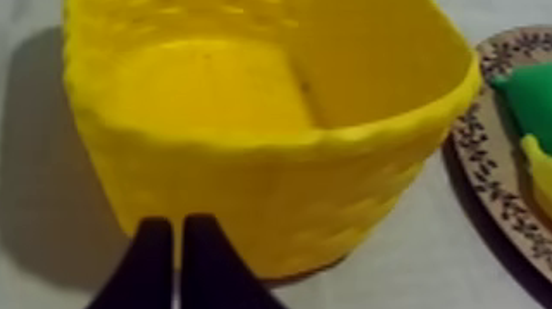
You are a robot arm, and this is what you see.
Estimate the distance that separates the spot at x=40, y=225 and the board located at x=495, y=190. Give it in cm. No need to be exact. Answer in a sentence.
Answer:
The direct distance between the spot at x=40, y=225 and the board located at x=495, y=190 works out to 27 centimeters.
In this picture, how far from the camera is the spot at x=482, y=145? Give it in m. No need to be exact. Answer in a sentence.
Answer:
Seen from the camera, the spot at x=482, y=145 lies at a depth of 0.42 meters.
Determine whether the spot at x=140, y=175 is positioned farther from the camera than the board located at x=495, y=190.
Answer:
no
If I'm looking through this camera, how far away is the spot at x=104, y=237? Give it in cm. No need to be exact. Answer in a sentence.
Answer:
The distance from the camera to the spot at x=104, y=237 is 34 centimeters.
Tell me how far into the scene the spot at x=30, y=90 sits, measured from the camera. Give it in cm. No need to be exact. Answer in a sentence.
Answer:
Along the camera's viewing axis, the spot at x=30, y=90 is 41 centimeters out.
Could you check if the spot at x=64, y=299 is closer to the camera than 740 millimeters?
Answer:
yes
